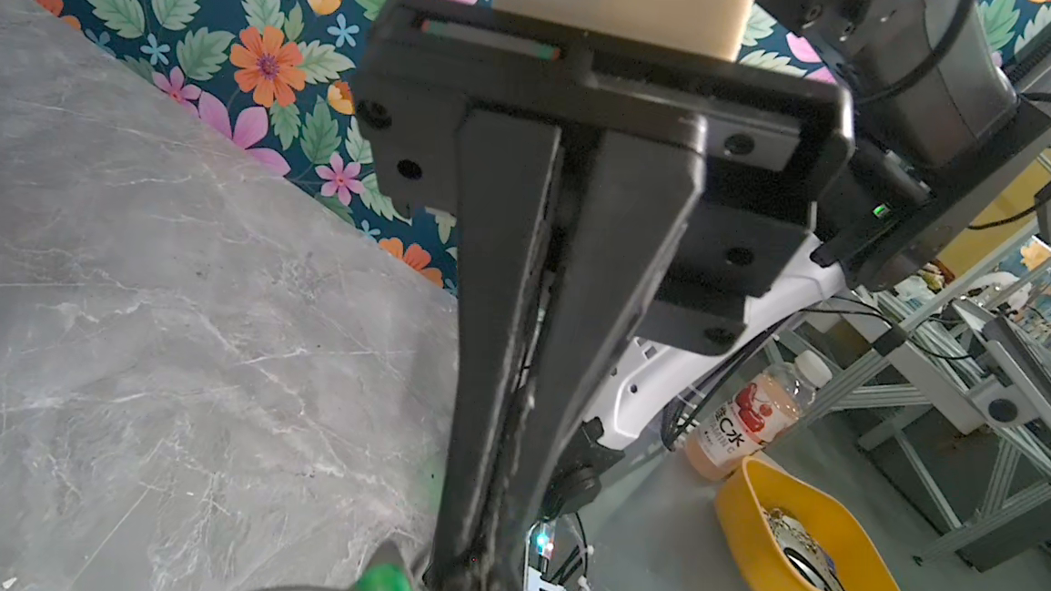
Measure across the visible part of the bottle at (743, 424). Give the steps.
True size ≈ 19.9 cm
Opposite edges: (692, 467), (822, 360)
Size in the image = sqrt((822 - 692)^2 + (467 - 360)^2) = 168 px
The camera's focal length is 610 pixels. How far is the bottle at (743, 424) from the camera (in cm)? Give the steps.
Depth = focal length * true size / size in the image = 610 * 19.9 / 168 = 72.3 cm
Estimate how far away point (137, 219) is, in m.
0.522
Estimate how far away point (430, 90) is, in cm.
12.6
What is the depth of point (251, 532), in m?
0.402
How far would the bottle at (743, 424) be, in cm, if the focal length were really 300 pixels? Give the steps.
Depth = focal length * true size / size in the image = 300 * 19.9 / 168 = 35.5 cm
